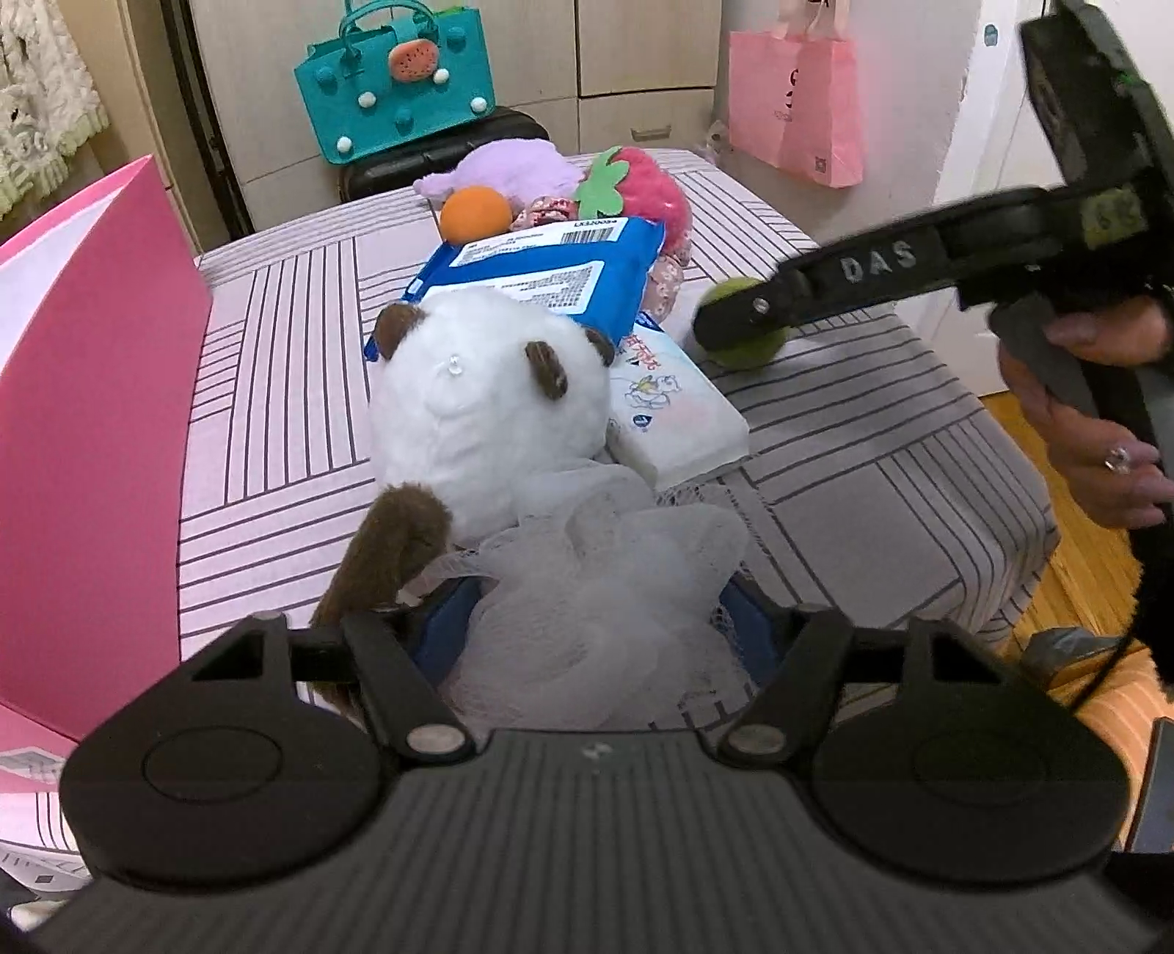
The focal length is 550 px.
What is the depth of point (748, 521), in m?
0.183
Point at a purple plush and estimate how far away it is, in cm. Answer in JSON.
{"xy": [527, 170], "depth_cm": 29.8}
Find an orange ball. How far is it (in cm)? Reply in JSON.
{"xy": [475, 213], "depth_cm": 26.5}
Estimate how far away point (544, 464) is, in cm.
14.3
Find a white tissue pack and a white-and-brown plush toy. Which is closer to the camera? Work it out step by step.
White tissue pack: pixel (674, 428), depth ≈ 18.4 cm
White-and-brown plush toy: pixel (486, 385), depth ≈ 13.3 cm
Comparison: 13.3 < 18.4
Answer: white-and-brown plush toy
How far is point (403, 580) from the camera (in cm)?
12.7
